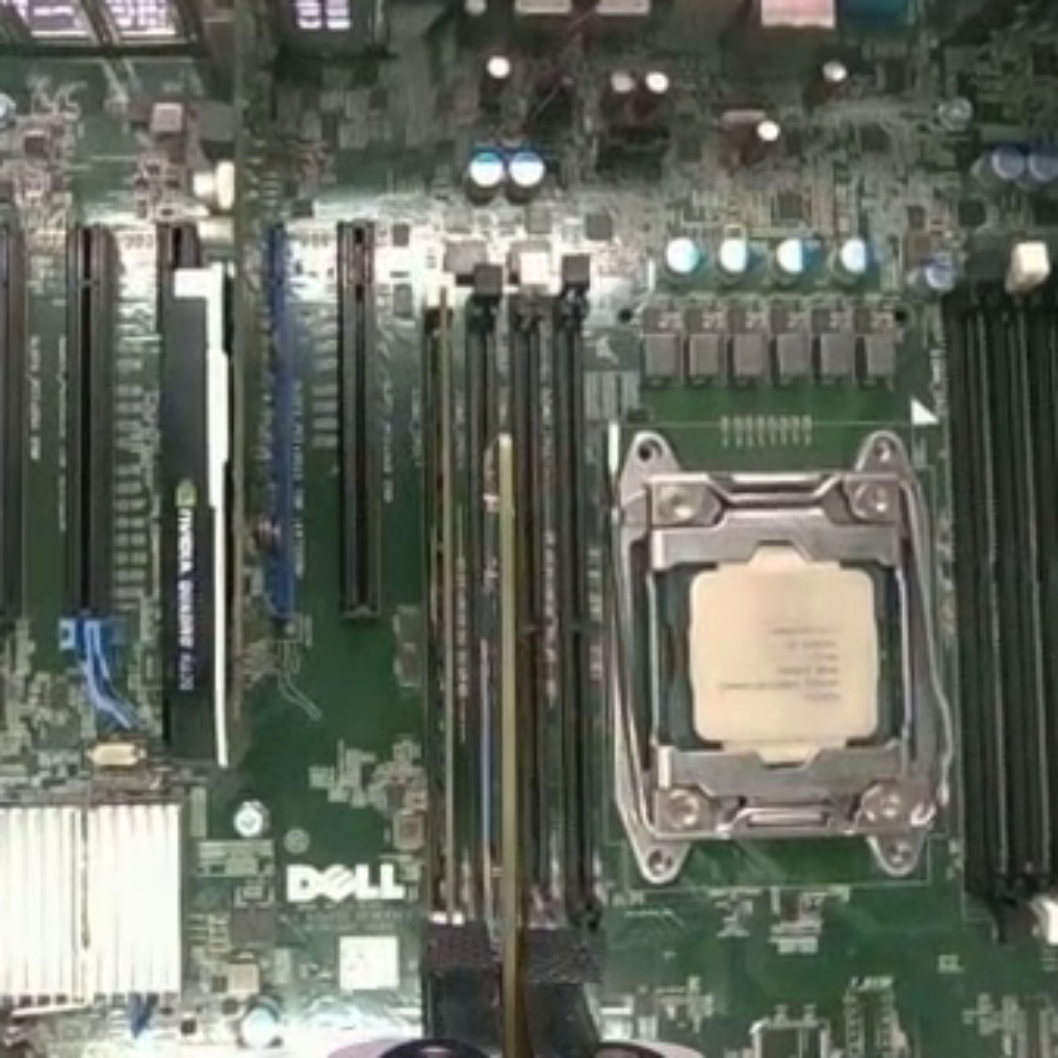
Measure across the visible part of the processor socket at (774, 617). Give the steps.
Physical size ≈ 8.3 cm
Opposite edges: (771, 472), (780, 837)
Size in the image = √((780 - 771)² + (837 - 472)²) = 365 px
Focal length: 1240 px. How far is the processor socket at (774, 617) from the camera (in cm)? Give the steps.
Distance from the camera = focal length × physical size / size in the image = 1240 × 8.3 / 365 = 28.2 cm
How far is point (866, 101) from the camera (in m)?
0.298
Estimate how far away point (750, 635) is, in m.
0.281
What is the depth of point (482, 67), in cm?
29.5
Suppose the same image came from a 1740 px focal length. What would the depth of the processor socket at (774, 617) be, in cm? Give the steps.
Distance from the camera = focal length × physical size / size in the image = 1740 × 8.3 / 365 = 39.6 cm
